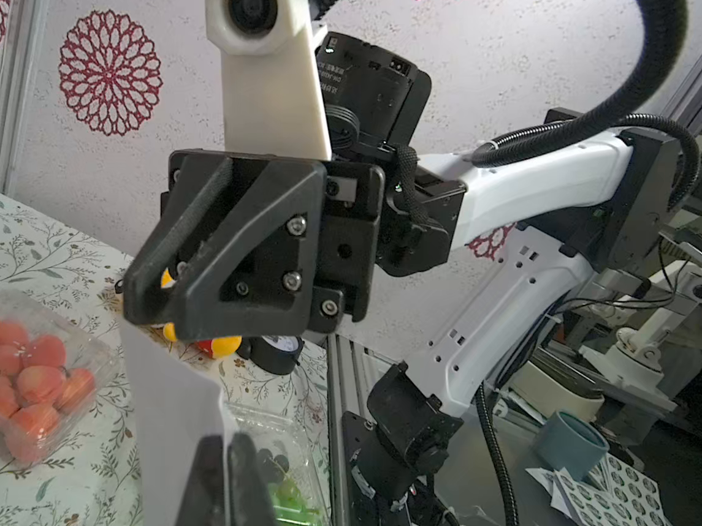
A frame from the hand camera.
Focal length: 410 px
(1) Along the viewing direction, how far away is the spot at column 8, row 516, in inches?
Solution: 11.6 inches
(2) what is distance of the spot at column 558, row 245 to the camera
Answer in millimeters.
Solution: 435 millimeters
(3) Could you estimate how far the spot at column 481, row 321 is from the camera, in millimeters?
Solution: 458 millimeters
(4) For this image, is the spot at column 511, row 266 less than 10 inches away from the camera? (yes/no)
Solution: no
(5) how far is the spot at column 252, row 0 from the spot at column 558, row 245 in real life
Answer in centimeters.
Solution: 37.0 centimeters
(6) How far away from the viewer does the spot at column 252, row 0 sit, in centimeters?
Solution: 13.8 centimeters
